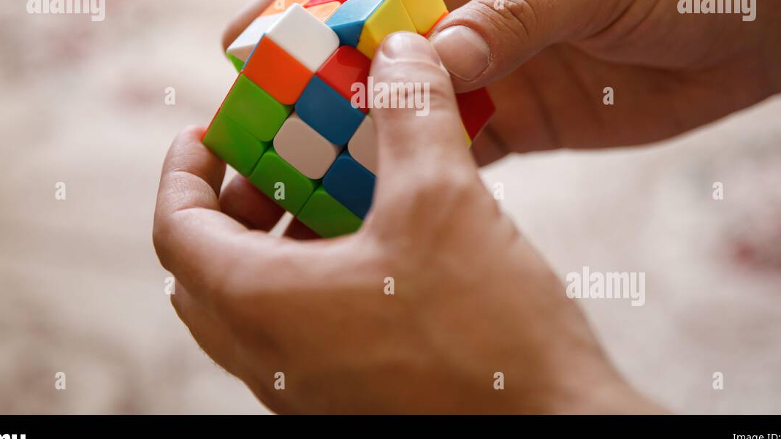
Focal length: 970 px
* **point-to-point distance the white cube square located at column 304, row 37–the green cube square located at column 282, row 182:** 4 cm
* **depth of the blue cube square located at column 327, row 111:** 26 cm
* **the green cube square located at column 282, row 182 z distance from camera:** 27 cm
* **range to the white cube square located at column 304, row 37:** 26 cm
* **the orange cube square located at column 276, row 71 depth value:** 26 cm
